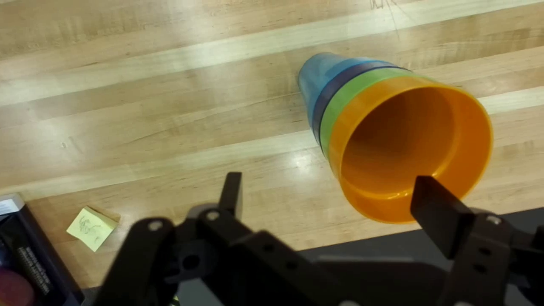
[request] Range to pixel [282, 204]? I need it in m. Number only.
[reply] 0.463
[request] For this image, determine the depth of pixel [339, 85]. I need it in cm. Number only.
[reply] 21.9
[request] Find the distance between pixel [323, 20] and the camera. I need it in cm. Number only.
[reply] 36.2
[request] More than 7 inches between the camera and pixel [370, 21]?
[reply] Yes
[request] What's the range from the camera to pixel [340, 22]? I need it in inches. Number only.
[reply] 14.3
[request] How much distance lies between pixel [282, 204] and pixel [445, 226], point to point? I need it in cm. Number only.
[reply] 34.0
